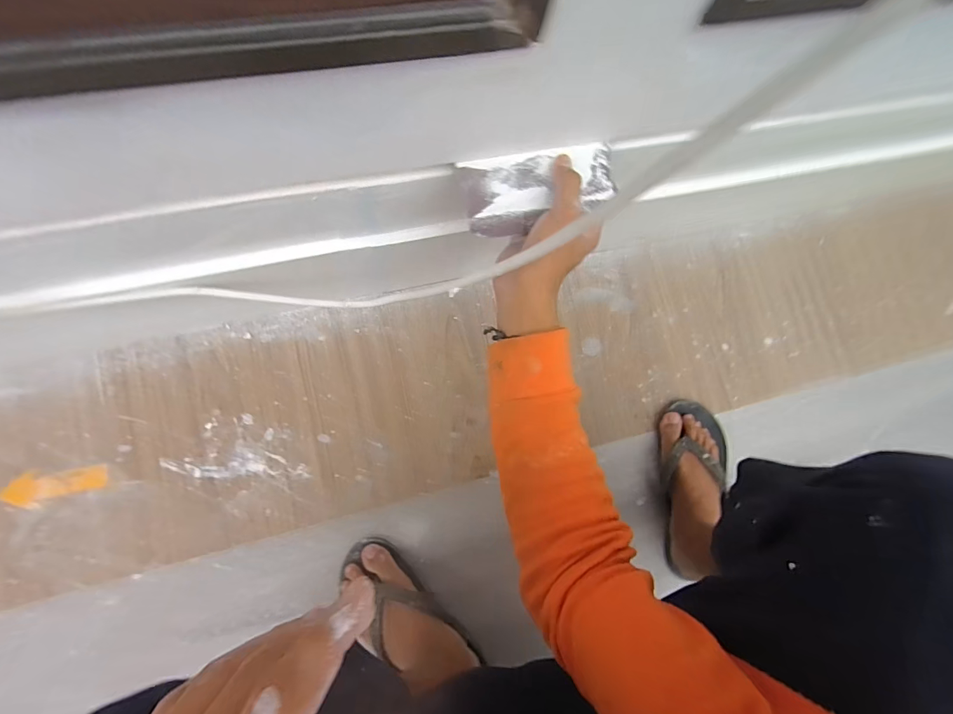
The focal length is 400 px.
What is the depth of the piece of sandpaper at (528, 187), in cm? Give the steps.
Edges: (466, 203), (612, 179)
Real size: about 13.0 cm
Size in the image = sqrt((612 - 466)^2 + (203 - 179)^2) = 148 px
Distance from the camera = focal length * real size / size in the image = 400 * 13.0 / 148 = 35.1 cm
